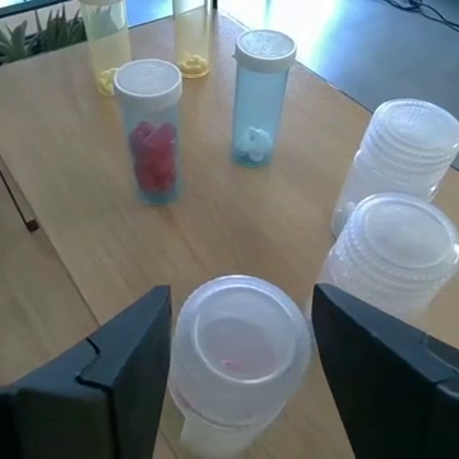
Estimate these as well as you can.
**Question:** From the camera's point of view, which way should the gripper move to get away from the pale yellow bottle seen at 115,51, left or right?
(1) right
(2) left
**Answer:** 1

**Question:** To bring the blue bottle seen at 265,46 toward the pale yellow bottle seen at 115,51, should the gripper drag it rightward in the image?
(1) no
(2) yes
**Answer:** 1

